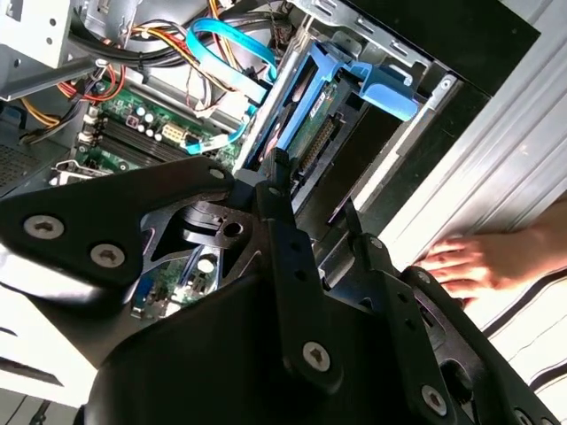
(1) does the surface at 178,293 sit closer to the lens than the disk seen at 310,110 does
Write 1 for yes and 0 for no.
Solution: 0
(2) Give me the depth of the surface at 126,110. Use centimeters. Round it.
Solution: 34 cm
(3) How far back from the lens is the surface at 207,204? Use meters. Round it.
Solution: 0.11 m
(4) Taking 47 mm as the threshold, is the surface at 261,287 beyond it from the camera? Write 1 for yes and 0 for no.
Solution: 1
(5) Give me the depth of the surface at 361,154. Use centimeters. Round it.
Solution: 14 cm
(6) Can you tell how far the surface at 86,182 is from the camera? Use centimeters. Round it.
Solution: 8 cm
